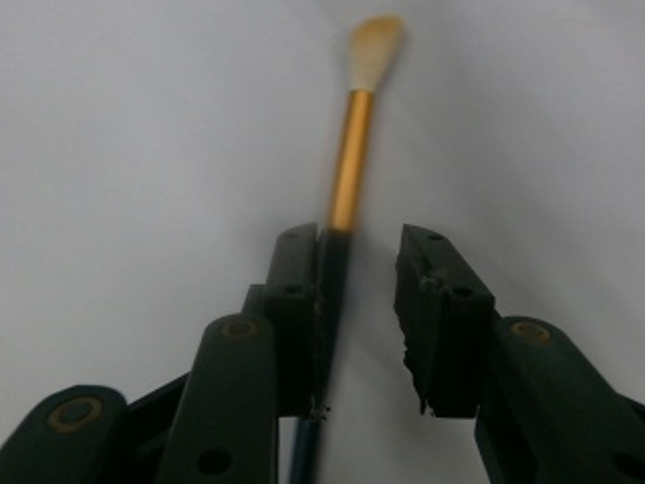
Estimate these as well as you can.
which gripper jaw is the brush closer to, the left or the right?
the brush is right next to the left jaw.
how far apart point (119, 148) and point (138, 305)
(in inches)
About 1.7 in.
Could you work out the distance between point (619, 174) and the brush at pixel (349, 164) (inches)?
~3.0 in
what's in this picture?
a makeup-style brush lies on a plain pale surface between the open dark jaws of a gripper.
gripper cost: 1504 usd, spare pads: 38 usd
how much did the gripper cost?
1504 usd
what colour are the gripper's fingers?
black or very dark
